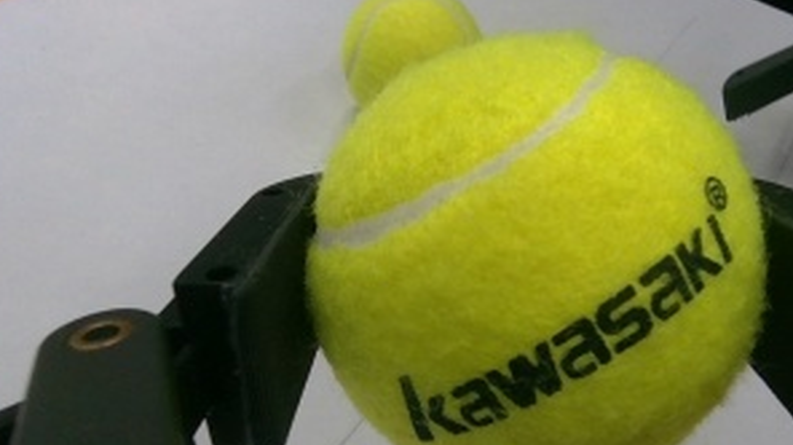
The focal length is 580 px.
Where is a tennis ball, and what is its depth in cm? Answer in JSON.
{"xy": [537, 247], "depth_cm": 5.5}
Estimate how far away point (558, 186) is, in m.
0.06
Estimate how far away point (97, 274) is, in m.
0.22
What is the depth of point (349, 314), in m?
0.06
